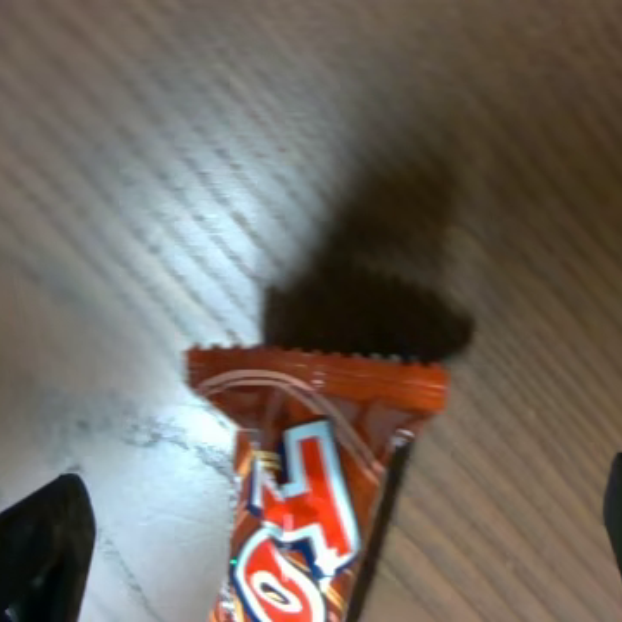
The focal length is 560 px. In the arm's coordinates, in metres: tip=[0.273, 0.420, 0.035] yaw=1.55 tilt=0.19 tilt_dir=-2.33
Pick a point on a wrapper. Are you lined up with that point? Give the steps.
Wrapper: pixel (330, 412)
Going straight down, the gripper lands at: (345, 464)
Gap right in the picture ≈ -0.003 m
Gap up in the picture ≈ 0.010 m
Picture right, in the arm's axes = (cos(yaw), sin(yaw)) = (cos(1.55), sin(1.55)) = (0.021, 1.000)
Picture up, in the arm's axes = (-sin(yaw), cos(yaw)) = (-1.000, 0.021)
Move = gap right × picture right + gap up × picture up = -0.003 × (0.021, 1.000) + 0.010 × (-1.000, 0.021) = (-0.010, -0.003) m
New position = tip + move = (0.273, 0.420) + (-0.010, -0.003) = (0.263, 0.417) m
Distance to move = √((-0.010)² + (-0.003)²) = 0.010 m
Lined up (within 0.02 m)? 0.010 < 0.02, so yes
